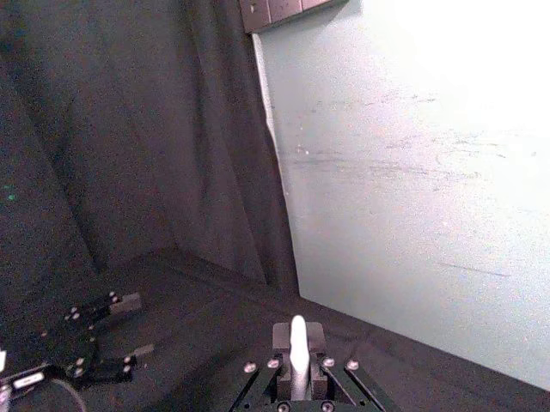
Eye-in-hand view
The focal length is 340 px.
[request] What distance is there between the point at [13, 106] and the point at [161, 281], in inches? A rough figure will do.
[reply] 17 inches
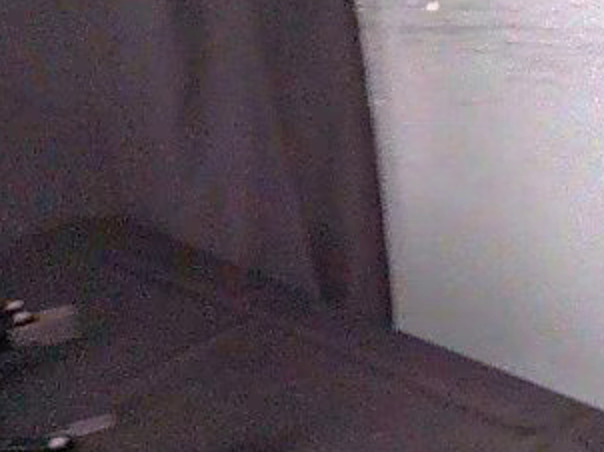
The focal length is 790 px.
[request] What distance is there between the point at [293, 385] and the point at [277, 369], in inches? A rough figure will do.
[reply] 1 inch
